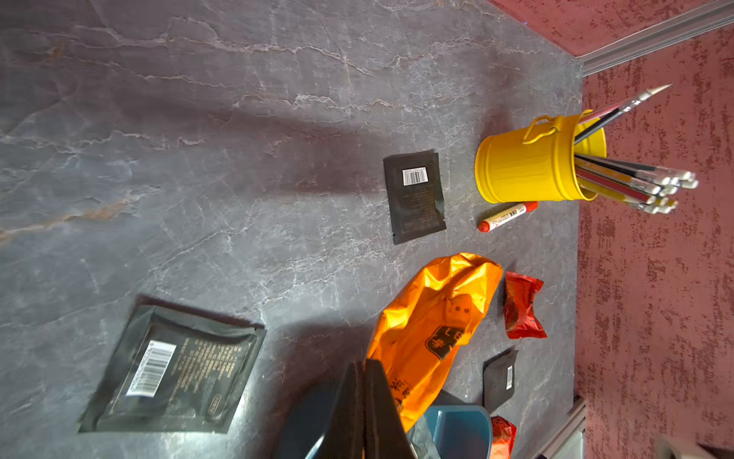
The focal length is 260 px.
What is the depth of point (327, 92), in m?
0.240
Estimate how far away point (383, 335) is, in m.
0.111
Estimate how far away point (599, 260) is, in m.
0.581
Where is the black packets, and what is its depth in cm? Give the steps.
Pixel: (174, 369)
Endpoints: (112, 355), (238, 405)
Apparent span = sqrt((238 - 112)^2 + (405 - 355)^2) = 136 px
Real span ≈ 9.4 cm
Distance = focal length * real span / apparent span = 260 * 9.4 / 136 = 18.0 cm
